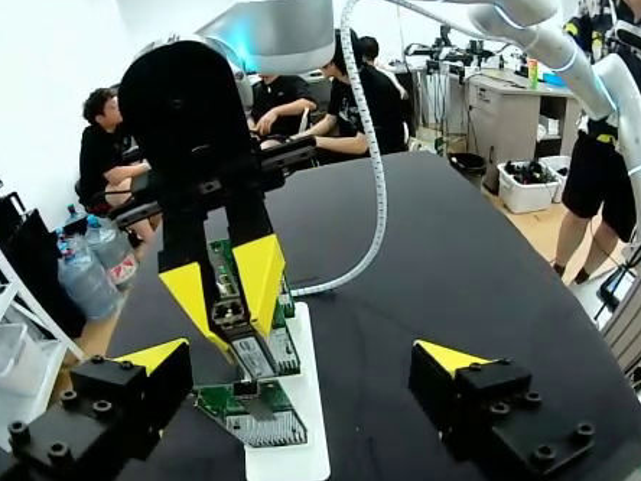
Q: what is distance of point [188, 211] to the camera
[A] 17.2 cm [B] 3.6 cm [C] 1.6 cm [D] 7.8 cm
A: [A] 17.2 cm
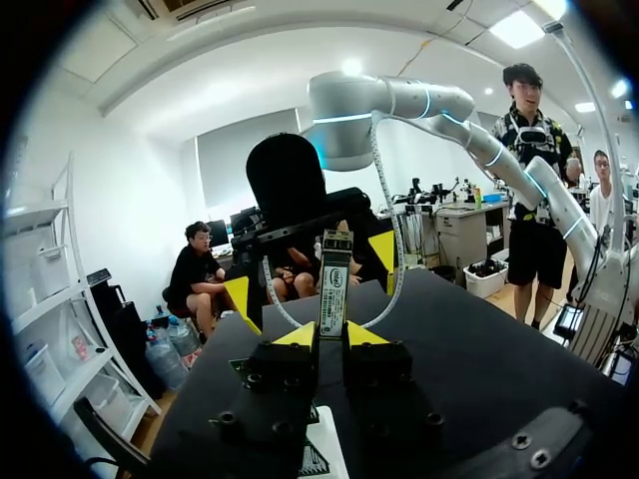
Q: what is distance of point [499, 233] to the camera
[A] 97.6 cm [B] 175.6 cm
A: [B] 175.6 cm
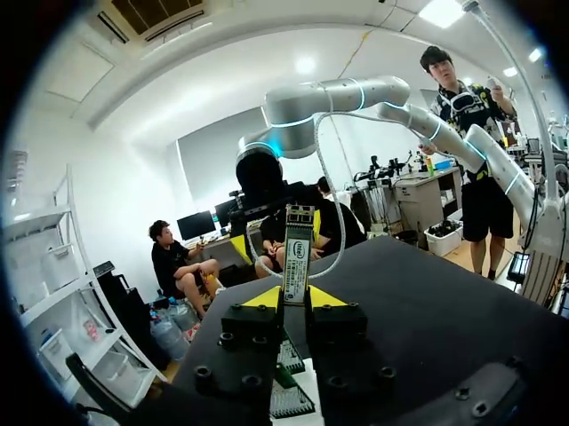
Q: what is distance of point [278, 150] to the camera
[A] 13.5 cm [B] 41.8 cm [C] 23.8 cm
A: [B] 41.8 cm
